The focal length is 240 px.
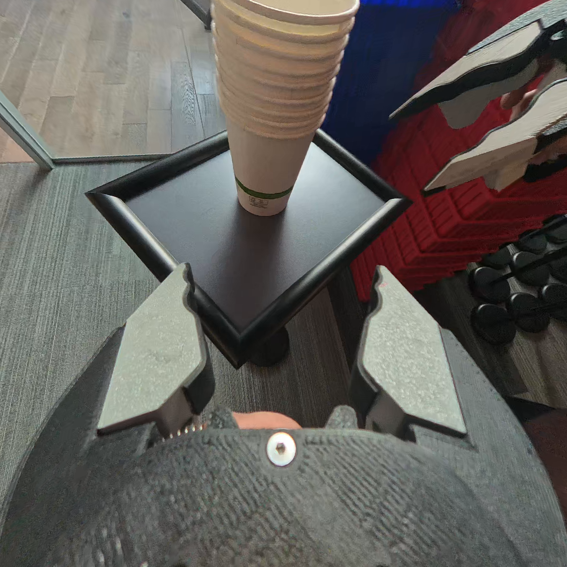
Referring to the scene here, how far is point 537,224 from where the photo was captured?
2.397 ft

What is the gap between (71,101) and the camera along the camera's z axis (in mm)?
1710

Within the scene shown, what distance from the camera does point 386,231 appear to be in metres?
1.029

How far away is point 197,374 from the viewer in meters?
0.069

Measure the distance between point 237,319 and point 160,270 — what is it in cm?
8.8

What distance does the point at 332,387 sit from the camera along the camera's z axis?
1.163 metres

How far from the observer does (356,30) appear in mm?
545

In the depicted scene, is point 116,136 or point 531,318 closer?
point 531,318

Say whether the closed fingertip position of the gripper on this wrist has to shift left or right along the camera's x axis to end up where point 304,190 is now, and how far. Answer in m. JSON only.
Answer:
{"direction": "right", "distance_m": 0.027}

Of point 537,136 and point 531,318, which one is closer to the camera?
point 537,136

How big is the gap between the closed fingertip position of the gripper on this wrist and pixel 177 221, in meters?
0.169

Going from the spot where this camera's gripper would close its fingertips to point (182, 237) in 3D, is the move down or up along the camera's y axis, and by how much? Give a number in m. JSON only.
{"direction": "up", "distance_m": 0.035}

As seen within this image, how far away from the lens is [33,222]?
4.416 ft

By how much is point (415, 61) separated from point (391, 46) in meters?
0.097

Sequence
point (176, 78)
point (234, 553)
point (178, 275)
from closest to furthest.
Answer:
point (234, 553)
point (178, 275)
point (176, 78)

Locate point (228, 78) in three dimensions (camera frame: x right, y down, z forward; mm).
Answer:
(-38, -139, 161)

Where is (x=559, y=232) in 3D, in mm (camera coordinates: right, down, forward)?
(1924, -353, 1660)

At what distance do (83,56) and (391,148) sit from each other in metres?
2.592

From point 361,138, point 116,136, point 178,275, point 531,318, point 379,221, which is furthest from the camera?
point 116,136

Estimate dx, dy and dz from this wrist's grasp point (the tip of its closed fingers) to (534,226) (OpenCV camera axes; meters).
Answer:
(0.782, -0.163, 0.587)

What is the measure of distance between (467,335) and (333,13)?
1.622 meters

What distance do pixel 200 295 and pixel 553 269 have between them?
2.242m

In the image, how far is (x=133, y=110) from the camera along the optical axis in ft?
5.718

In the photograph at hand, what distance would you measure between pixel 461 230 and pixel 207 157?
0.748 meters

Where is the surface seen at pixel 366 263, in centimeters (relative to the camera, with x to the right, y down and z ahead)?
(42.7, -10.2, 121.8)

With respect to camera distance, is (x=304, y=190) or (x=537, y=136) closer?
(x=537, y=136)

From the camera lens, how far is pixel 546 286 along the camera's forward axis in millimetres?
1470
